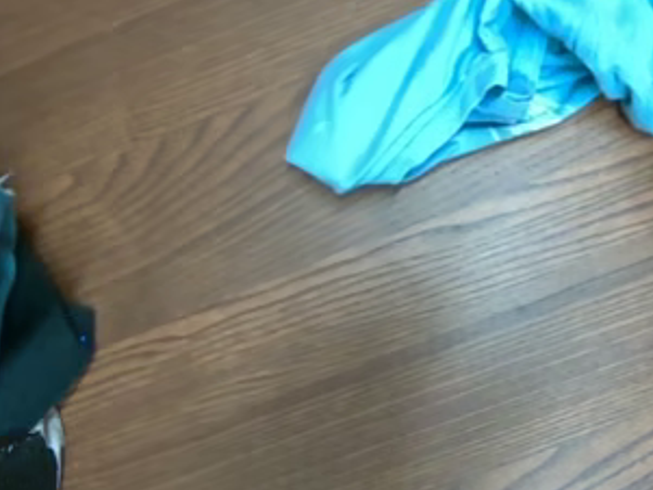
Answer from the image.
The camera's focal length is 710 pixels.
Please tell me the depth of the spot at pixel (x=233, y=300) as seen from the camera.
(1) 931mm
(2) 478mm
(2) 478mm
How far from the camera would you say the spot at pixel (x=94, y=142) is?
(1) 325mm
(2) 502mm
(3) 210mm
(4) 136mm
(2) 502mm
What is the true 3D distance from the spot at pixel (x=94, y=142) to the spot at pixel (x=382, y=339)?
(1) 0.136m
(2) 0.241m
(2) 0.241m
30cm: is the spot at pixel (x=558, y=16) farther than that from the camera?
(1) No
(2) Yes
(2) Yes
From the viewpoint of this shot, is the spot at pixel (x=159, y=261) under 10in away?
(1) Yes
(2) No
(2) No
